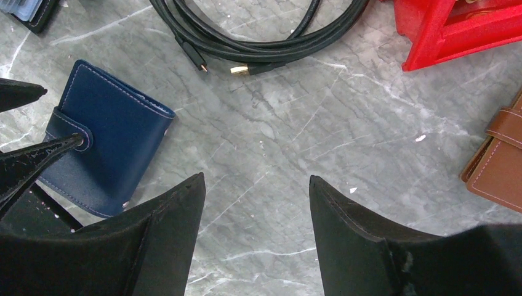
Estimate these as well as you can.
Using clock directions with 12 straight ahead, is the brown wallet nearer 9 o'clock or 3 o'clock for someone behind the camera facing the same way? 3 o'clock
To get the red bin at x=452, y=28 out of the picture by the shortest sideways route, do I slide it left or right? right
If the camera had to face away from the red bin at x=452, y=28, which way would it rotate, right or left? left
